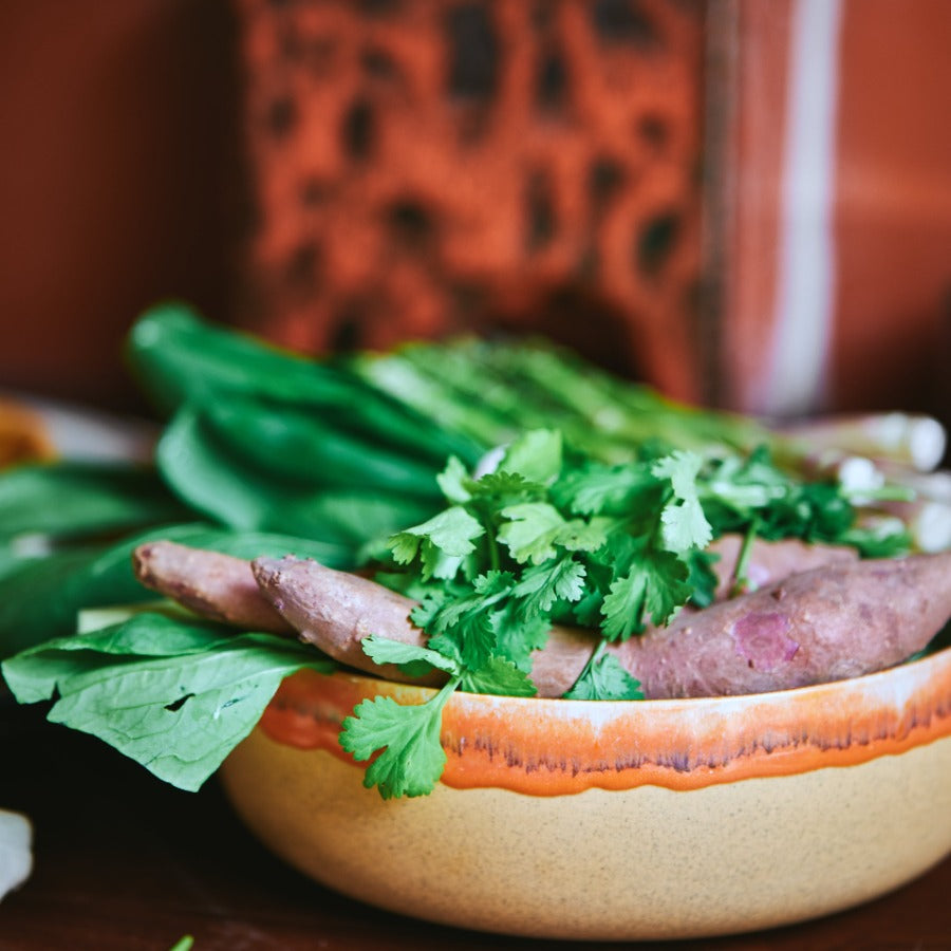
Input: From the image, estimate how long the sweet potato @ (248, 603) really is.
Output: 0.235 m.
